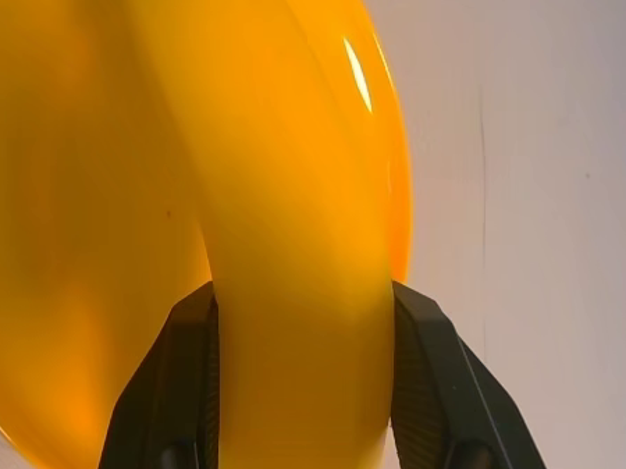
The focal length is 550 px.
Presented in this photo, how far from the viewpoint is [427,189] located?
0.914 feet

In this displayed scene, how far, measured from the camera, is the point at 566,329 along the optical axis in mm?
443

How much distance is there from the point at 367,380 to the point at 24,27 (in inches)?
4.17

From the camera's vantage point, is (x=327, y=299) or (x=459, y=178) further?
(x=459, y=178)

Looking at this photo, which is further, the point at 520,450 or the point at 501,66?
the point at 501,66

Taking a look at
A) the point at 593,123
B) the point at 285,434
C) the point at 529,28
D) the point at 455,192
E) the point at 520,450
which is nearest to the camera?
the point at 520,450

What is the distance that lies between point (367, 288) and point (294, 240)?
1.7 cm

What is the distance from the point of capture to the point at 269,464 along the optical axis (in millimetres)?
107

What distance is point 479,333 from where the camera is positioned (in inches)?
12.69

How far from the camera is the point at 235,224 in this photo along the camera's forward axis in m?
0.101

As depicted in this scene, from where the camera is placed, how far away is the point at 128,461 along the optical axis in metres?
0.071

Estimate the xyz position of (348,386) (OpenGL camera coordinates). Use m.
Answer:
(0.007, -0.029, -0.105)

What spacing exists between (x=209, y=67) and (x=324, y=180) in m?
0.029

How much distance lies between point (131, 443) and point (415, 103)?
0.230m

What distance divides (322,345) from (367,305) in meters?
0.012

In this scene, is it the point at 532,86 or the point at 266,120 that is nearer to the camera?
the point at 266,120

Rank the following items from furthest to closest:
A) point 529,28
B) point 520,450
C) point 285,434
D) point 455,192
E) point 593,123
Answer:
point 593,123, point 529,28, point 455,192, point 285,434, point 520,450

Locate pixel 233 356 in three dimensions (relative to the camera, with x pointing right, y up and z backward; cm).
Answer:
(-1.6, -2.4, -10.5)

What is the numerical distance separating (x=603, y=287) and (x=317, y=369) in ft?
1.602

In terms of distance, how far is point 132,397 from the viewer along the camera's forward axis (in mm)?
82

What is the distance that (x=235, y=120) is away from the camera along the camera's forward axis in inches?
3.89

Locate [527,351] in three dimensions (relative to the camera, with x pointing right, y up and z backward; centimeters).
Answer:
(14.4, -7.9, -38.2)

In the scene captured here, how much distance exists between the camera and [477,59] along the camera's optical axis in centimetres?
32.6
